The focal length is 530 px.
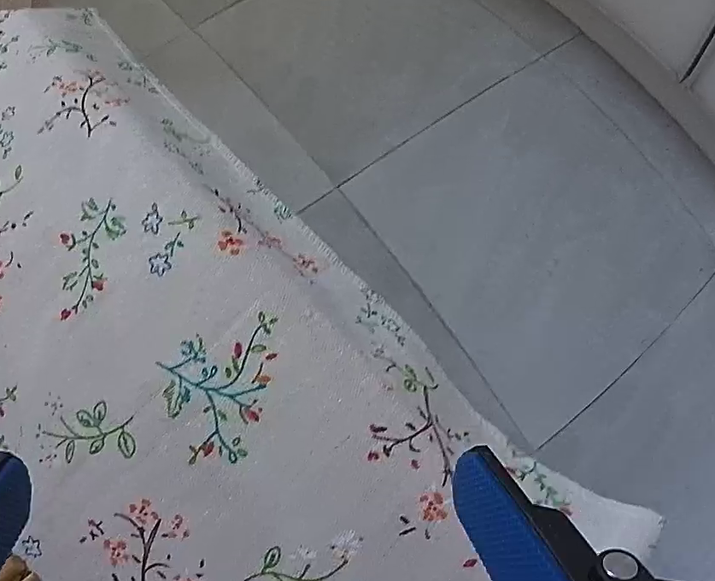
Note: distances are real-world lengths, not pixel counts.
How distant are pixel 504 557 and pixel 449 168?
0.445 m

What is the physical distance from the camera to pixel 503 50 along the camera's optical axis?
54.0 centimetres

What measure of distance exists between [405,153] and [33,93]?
0.354m

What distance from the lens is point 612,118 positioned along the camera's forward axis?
511mm

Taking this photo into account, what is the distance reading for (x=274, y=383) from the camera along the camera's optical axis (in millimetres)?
177

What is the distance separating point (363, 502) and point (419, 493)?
1.9 centimetres

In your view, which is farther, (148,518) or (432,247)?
(432,247)

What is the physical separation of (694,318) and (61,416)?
529 mm

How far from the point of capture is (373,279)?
470 mm

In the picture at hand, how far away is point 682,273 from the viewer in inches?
18.08

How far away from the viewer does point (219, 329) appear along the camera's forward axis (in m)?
0.184

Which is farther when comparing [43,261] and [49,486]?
[43,261]

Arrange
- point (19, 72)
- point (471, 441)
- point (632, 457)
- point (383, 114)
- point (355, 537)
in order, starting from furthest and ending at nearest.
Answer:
point (383, 114), point (632, 457), point (19, 72), point (471, 441), point (355, 537)

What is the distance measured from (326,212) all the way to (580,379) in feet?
0.918

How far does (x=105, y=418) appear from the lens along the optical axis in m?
0.176

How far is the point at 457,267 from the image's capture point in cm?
47.2

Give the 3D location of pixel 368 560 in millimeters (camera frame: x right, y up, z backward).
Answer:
(7, -88, -159)

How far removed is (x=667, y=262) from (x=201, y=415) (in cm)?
47.4

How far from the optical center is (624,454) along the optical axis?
1.372 ft

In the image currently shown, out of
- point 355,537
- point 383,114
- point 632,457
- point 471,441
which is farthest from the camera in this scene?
point 383,114

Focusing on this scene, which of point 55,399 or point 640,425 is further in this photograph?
point 640,425

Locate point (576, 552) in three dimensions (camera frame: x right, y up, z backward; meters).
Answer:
(0.040, -0.044, -0.078)

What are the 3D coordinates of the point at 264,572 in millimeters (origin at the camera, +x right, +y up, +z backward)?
(-28, -95, -159)
